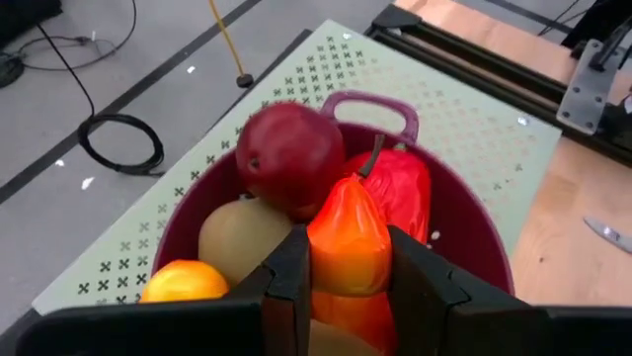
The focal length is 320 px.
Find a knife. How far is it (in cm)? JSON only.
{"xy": [613, 236], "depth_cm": 36.5}
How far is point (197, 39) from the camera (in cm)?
165.8
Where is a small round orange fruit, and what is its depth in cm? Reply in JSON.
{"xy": [188, 281], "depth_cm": 11.2}
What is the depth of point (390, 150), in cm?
15.8
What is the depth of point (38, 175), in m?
1.290
